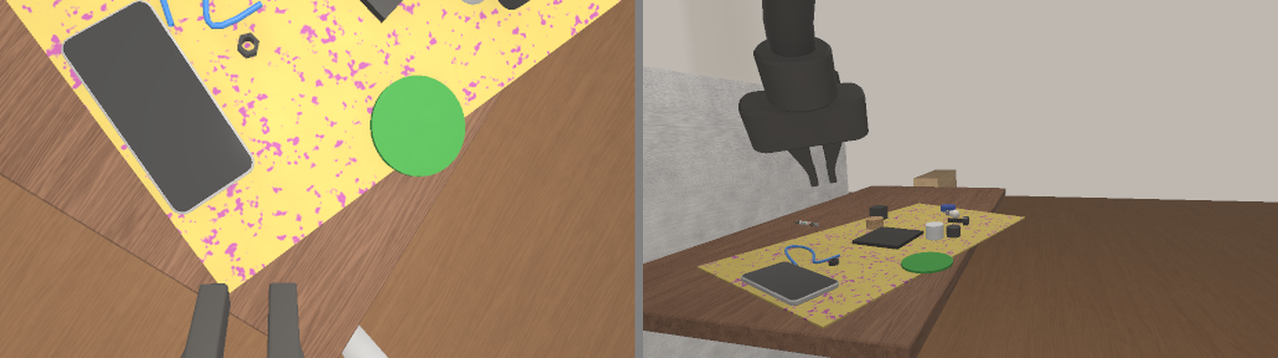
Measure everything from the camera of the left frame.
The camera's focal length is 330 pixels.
Is the phone at 159,106 located more distant from the camera compared to the coaster at 417,126?
Options: Yes | No
=> No
How far from the spot at 304,326 is the coaster at 417,126?
Options: 20.0 cm | 4.8 cm | 9.8 cm
=> 20.0 cm
For this image, determine the depth of the nut at 250,39.
Options: 12.5 cm | 26.8 cm | 5.8 cm | 57.4 cm
=> 26.8 cm
Quick one: depth of the spot at 387,118?
Options: 14.9 cm | 29.6 cm
=> 29.6 cm
Tell me the distance between the spot at 387,118 and the phone at 159,106.
Options: 88.7 cm | 18.8 cm | 192.8 cm | 40.8 cm
=> 18.8 cm
What's the range from the camera to the spot at 610,203?
Options: 258.5 cm | 134.5 cm
=> 134.5 cm
